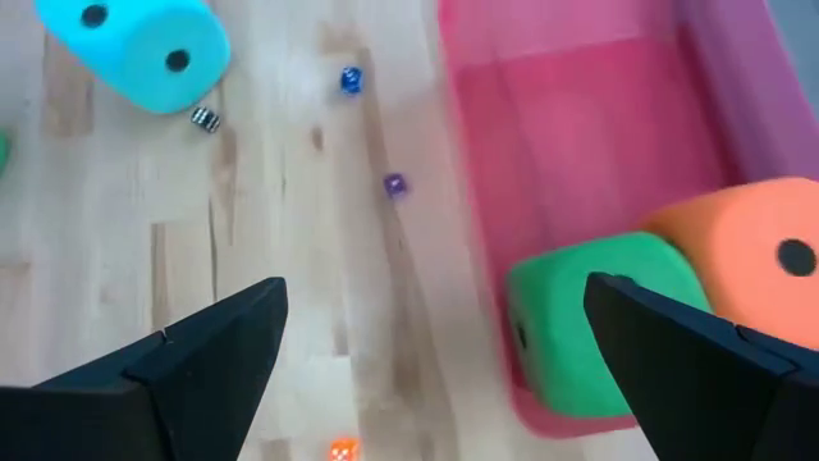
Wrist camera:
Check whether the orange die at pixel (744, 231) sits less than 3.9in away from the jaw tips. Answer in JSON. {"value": false}
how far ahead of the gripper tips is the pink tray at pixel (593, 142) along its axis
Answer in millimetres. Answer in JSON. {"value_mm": 198}
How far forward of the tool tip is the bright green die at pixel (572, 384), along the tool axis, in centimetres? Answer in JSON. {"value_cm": 5.3}
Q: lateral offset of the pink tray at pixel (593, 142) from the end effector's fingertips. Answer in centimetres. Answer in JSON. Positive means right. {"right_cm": 11.8}
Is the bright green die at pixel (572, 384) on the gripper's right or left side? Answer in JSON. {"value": "right"}
